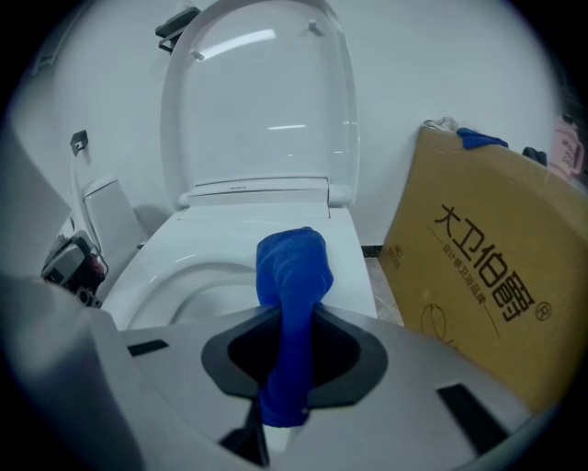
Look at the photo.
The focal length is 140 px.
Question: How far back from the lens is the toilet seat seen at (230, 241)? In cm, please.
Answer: ~19.5 cm

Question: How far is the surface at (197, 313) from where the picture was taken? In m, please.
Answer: ~0.231 m

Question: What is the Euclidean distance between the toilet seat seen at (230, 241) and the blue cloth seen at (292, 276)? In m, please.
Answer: ~0.137 m

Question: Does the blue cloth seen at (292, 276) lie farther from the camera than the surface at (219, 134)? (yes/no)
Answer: No

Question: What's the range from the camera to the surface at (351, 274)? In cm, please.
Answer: ~13.2 cm

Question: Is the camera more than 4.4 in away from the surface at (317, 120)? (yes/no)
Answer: Yes

